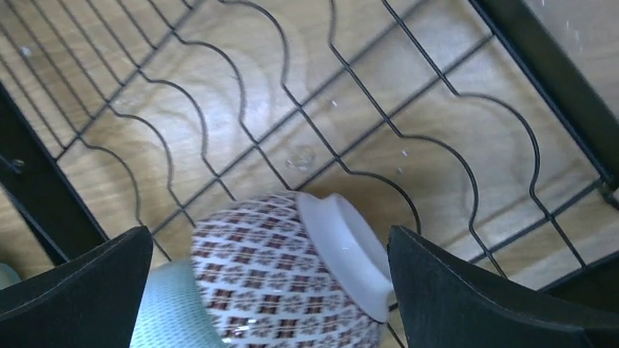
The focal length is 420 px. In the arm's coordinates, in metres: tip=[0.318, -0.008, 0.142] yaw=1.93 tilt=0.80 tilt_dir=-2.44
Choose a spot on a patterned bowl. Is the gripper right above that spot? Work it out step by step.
Patterned bowl: pixel (292, 273)
Going straight down, the gripper lands at: (300, 213)
Error right in the image ~ 0.003 m
Error up in the image ~ -0.021 m
Image right, in the arm's axes = (cos(yaw), sin(yaw)) = (cos(1.93), sin(1.93)) = (-0.352, 0.936)
Image up, in the arm's axes = (-sin(yaw), cos(yaw)) = (-0.936, -0.352)
Move = error right * image right + error up * image up = 0.003 * (-0.352, 0.936) + (-0.021) * (-0.936, -0.352) = (0.019, 0.010) m
New position = tip + move = (0.318, -0.008) + (0.019, 0.010) = (0.337, 0.002) m
Distance to move = sqrt(0.019**2 + 0.010**2) = 0.021 m
Lined up (within 0.02 m)? 0.021 >= 0.02, so no
